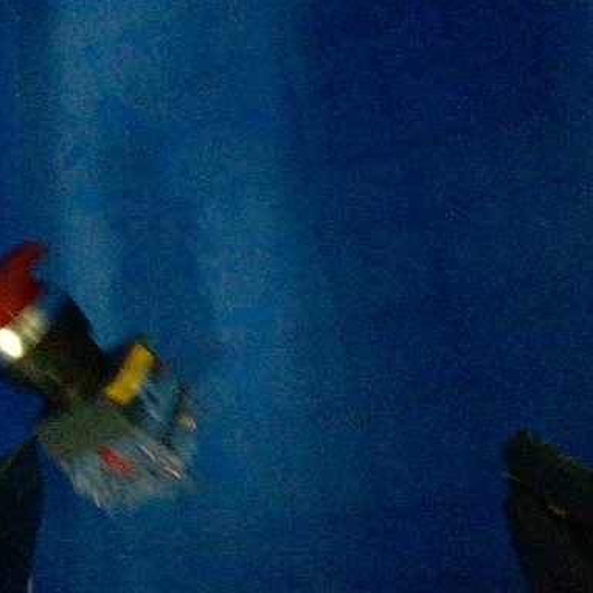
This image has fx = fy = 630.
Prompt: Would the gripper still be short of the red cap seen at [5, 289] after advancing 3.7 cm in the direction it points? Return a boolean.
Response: true

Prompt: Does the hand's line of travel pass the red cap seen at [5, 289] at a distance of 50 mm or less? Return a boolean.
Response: false

